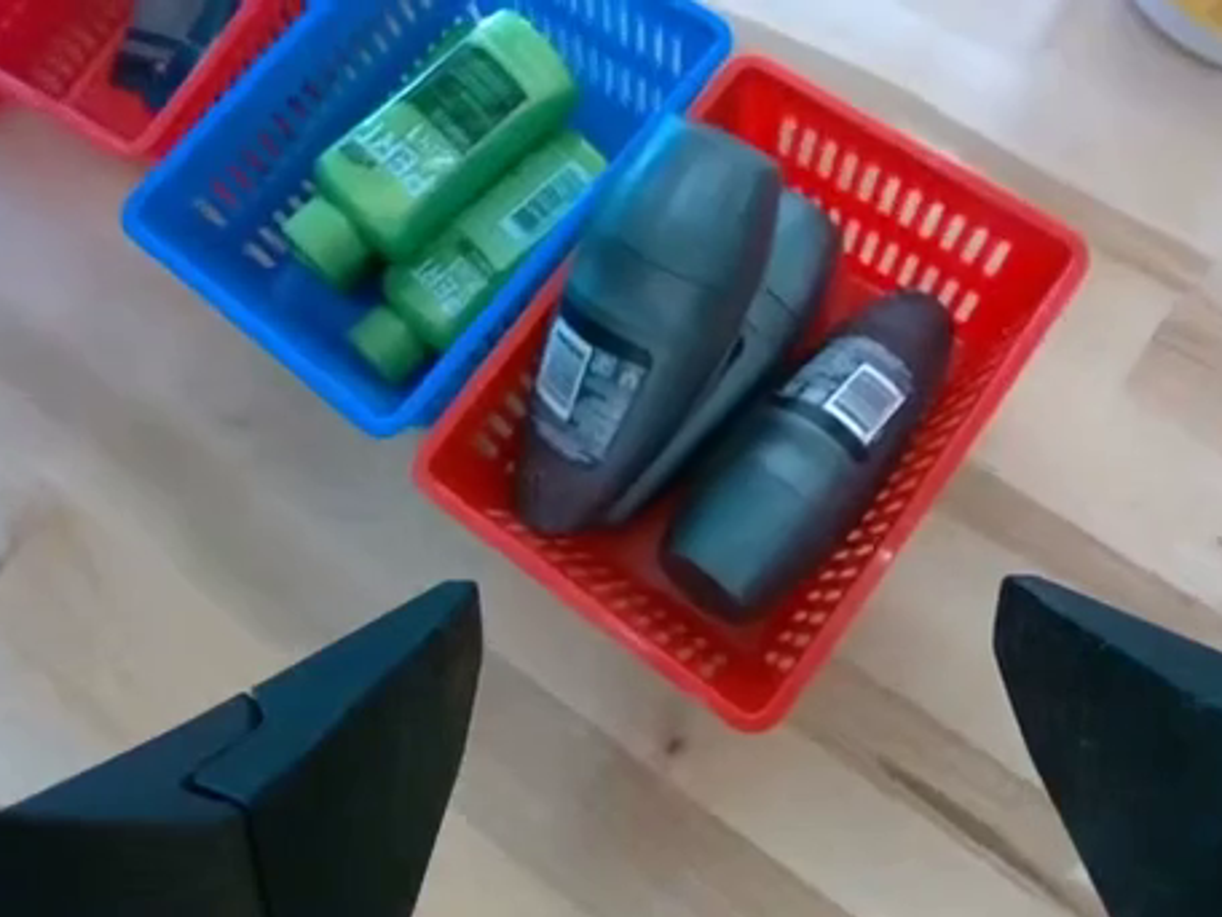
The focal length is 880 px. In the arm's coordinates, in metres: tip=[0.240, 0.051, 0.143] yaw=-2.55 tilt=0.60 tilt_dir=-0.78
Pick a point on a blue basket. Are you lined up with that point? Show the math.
Blue basket: pixel (625, 54)
Going straight down, the gripper lands at: (780, 653)
Error right in the image ≈ -0.046 m
Error up in the image ≈ 0.188 m
Image right, in the arm's axes = (cos(yaw), sin(yaw)) = (cos(-2.55), sin(-2.55)) = (-0.830, -0.558)
Image up, in the arm's axes = (-sin(yaw), cos(yaw)) = (0.558, -0.830)
Move = error right * image right + error up * image up = -0.046 * (-0.830, -0.558) + 0.188 * (0.558, -0.830) = (0.143, -0.130) m
Target = tip + move = (0.240, 0.051) + (0.143, -0.130) = (0.383, -0.079) m
Length of the move = sqrt(0.143^2 + (-0.130)^2) = 0.193 m
Lined up (within 0.02 m)? 0.193 >= 0.02, so no
